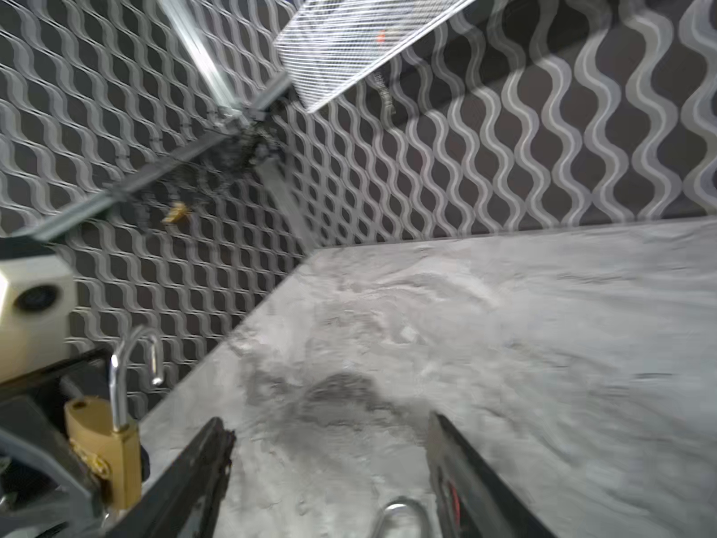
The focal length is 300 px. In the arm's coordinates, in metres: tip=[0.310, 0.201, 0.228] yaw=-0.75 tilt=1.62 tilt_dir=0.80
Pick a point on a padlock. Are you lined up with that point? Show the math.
Padlock: pixel (101, 427)
Where the gripper would land if lowered straight down: below the image
Offset right in the image ≈ -0.123 m
Offset up in the image ≈ 0.043 m
Image right, in the arm's axes = (cos(yaw), sin(yaw)) = (cos(-0.75), sin(-0.75)) = (0.732, -0.682)
Image up, in the arm's axes = (-sin(yaw), cos(yaw)) = (0.682, 0.732)
Move = offset right * image right + offset up * image up = -0.123 * (0.732, -0.682) + 0.043 * (0.682, 0.732) = (-0.061, 0.115) m
Goal = tip + move = (0.310, 0.201) + (-0.061, 0.115) = (0.249, 0.316) m
Length of the move = sqrt((-0.061)^2 + 0.115^2) = 0.130 m
Lined up (within 0.02 m)? 0.130 >= 0.02, so no
